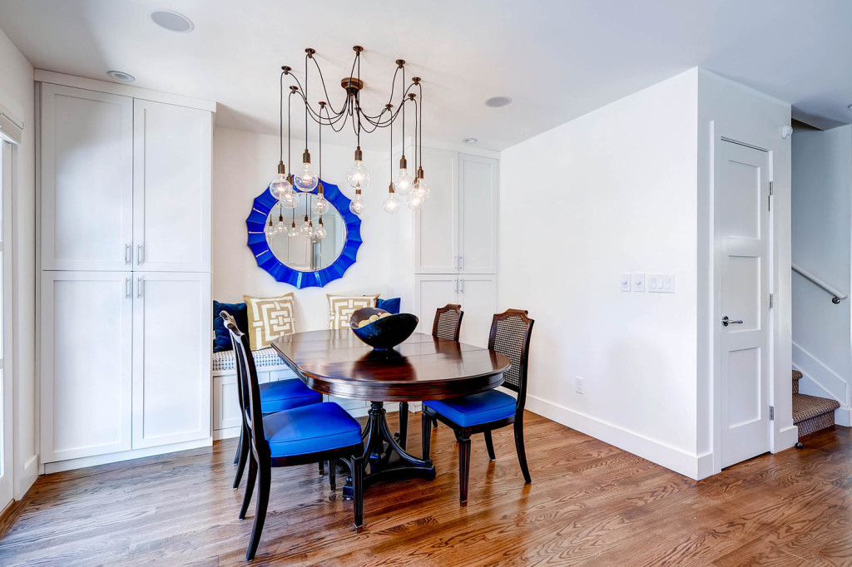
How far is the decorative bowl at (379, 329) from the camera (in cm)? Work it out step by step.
Edge pixels: (349, 319), (414, 331)
True span ~ 34.3 cm
Span in the image = sqrt((414 - 349)**2 + (331 - 319)**2) = 66 px
Focal length ~ 420 px
Distance from the camera = focal length * true span / span in the image = 420 * 34.3 / 66 = 218.3 cm
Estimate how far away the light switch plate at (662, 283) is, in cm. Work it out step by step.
Edge pixels: (646, 283), (674, 284)
True span ~ 18.1 cm
Span in the image = sqrt((674 - 646)**2 + (284 - 283)**2) = 28 px
Distance from the camera = focal length * true span / span in the image = 420 * 18.1 / 28 = 271.5 cm
